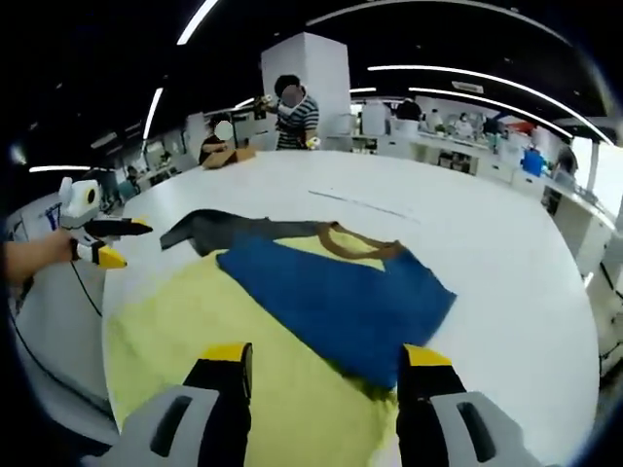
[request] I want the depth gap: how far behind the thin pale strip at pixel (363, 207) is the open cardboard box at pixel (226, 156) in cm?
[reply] 66.0
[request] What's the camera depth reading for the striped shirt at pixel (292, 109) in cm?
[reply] 117.2
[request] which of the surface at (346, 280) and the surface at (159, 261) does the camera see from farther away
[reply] surface at (159, 261)
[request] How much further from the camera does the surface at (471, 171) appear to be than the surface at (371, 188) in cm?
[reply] 275.7
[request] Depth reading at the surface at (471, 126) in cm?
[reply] 329.4
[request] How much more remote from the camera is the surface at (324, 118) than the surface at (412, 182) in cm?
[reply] 199.1
